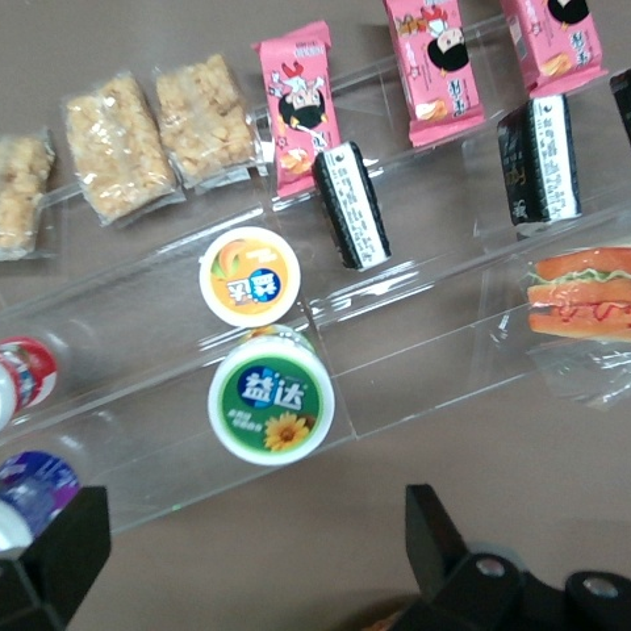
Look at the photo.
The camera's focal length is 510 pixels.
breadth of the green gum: 55 mm
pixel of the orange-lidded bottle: <250, 276>
